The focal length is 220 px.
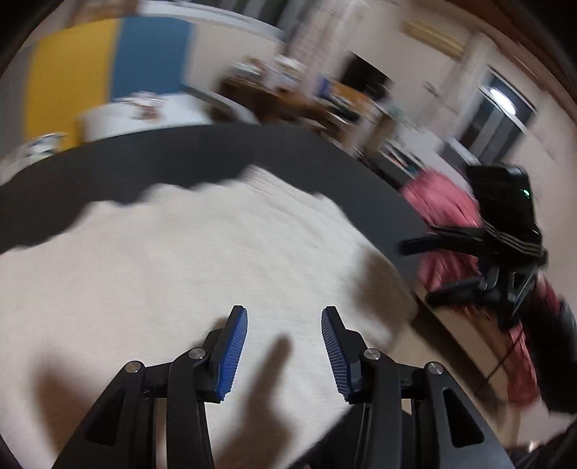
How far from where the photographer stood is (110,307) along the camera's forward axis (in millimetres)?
117

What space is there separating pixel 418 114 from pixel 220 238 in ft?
9.74

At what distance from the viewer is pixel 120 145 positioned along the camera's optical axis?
0.29 m

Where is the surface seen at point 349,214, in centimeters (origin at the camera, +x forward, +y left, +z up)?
(37.0, -11.4, 6.4)

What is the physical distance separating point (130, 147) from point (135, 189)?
0.14 meters

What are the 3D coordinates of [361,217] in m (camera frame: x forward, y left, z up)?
(0.383, -0.141, 0.063)

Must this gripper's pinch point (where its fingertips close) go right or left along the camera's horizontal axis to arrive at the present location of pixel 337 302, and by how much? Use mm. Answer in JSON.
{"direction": "right", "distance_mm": 50}

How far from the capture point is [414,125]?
202.5cm

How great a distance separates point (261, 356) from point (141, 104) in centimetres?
88.5

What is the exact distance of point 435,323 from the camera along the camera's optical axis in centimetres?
102.6

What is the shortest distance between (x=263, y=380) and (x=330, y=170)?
462mm

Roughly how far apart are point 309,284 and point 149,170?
0.28 meters

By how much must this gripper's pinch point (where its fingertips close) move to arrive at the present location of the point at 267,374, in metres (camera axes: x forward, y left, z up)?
(0.003, 0.011, -0.047)

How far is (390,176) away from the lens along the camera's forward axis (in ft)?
7.45

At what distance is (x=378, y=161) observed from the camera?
2.30 m

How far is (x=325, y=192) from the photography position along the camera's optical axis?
0.40 metres

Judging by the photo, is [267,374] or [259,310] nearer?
[267,374]

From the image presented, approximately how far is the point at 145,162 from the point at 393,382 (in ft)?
1.27

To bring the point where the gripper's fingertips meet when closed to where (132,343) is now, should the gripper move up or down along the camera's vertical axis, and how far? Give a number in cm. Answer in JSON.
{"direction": "down", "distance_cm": 2.4}

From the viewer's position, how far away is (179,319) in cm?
13.4

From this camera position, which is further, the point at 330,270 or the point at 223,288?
the point at 330,270

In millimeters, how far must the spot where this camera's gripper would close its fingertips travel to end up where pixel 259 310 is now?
38

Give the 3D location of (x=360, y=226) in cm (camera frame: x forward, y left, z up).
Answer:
(35.8, -13.0, 4.2)

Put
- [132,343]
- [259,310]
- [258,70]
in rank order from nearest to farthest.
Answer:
[132,343] < [259,310] < [258,70]

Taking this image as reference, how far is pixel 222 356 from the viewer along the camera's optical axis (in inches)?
3.01

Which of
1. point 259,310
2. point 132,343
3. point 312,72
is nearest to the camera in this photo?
point 132,343

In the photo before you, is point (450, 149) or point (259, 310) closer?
point (259, 310)
